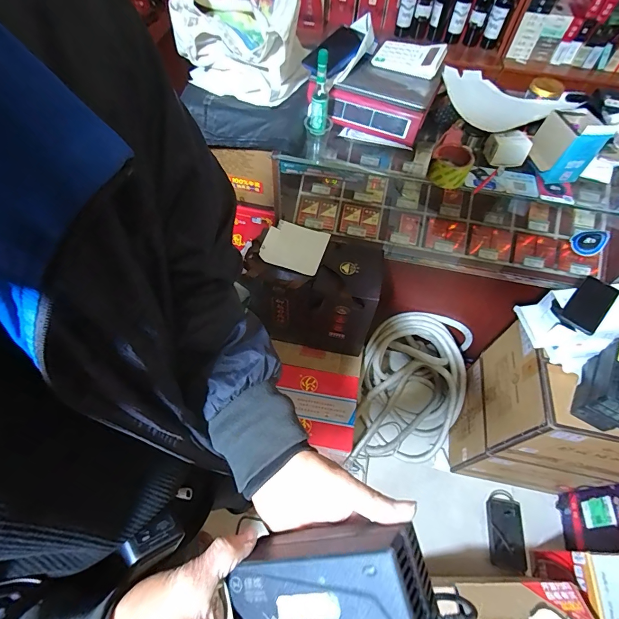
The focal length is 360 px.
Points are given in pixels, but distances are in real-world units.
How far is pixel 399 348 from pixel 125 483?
43.61 inches

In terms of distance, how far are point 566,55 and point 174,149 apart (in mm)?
2215

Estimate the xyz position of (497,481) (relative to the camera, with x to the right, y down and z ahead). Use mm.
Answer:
(666, 610, 1278)

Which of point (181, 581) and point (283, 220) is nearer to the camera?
point (181, 581)

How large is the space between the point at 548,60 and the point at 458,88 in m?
1.168

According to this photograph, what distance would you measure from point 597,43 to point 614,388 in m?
1.770

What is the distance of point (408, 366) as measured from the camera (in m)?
1.327

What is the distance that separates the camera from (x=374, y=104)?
0.871 meters

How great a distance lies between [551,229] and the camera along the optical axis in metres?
1.048

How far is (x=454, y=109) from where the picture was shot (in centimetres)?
93.4

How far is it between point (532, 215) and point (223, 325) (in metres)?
1.041

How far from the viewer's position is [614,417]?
743 millimetres

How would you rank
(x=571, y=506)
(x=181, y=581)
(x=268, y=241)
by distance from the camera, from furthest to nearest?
(x=571, y=506) → (x=268, y=241) → (x=181, y=581)

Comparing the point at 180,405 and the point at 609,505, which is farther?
the point at 609,505

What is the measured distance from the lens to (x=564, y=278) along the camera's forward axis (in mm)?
1030

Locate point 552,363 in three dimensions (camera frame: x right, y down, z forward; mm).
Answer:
(595, 133, 883)

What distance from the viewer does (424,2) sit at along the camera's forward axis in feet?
5.417

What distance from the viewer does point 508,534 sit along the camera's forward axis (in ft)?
3.911

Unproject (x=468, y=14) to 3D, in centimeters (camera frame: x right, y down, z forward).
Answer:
(74.7, -138.2, 168.9)

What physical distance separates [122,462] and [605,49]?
2372 millimetres

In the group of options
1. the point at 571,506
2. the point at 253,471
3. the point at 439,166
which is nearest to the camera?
the point at 253,471

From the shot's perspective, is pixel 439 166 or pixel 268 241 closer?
pixel 439 166

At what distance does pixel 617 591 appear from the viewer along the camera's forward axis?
86.8 cm
